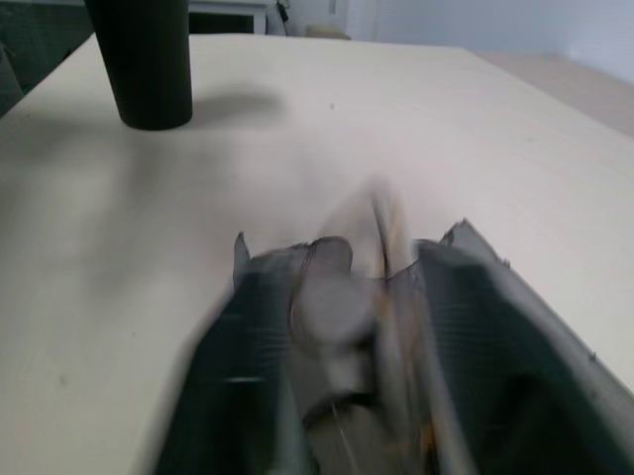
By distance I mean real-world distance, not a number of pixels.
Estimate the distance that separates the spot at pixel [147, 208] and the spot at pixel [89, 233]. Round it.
3cm
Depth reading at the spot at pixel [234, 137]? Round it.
31cm
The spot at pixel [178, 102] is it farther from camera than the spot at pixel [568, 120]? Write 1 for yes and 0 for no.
0
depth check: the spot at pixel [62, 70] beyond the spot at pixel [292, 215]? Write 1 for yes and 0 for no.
1
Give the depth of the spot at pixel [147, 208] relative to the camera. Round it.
23cm
